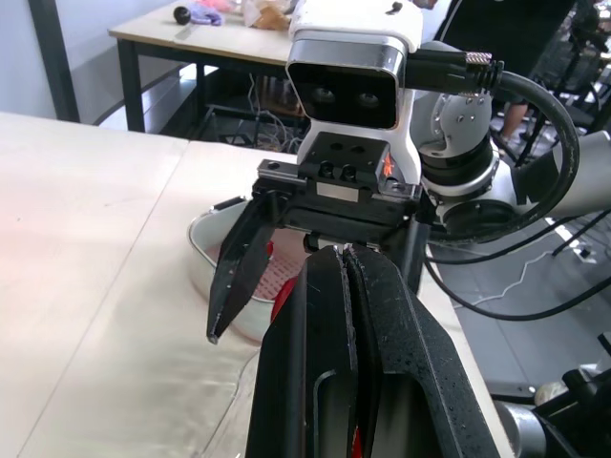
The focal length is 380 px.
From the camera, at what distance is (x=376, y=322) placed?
2.54 inches

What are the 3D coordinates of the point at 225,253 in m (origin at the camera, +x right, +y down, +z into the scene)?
(-0.033, 0.008, 0.152)

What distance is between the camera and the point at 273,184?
17.2 centimetres

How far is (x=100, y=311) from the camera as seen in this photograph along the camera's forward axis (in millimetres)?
374

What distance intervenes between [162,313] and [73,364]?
86 millimetres

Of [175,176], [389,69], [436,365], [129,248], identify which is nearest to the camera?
[436,365]

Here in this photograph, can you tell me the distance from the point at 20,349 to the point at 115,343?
78mm

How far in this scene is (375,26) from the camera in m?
0.120

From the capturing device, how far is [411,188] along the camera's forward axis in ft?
0.536

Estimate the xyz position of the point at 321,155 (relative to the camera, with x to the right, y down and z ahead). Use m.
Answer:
(0.005, -0.034, 0.163)

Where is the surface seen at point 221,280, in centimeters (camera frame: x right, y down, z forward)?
(-3.3, 1.8, 14.5)

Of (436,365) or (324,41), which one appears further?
(324,41)

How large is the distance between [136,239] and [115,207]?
0.274ft

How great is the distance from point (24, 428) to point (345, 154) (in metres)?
0.317

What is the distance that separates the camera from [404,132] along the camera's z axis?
0.539 feet

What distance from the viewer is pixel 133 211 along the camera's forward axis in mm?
511

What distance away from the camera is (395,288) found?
7.2cm

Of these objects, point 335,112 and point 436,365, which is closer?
point 436,365

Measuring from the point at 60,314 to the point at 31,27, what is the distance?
917 mm

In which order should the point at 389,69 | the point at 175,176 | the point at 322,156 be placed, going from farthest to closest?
the point at 175,176 → the point at 322,156 → the point at 389,69

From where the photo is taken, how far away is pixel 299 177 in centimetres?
16.7

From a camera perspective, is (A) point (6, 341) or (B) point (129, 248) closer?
(A) point (6, 341)

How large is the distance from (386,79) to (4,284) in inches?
17.51
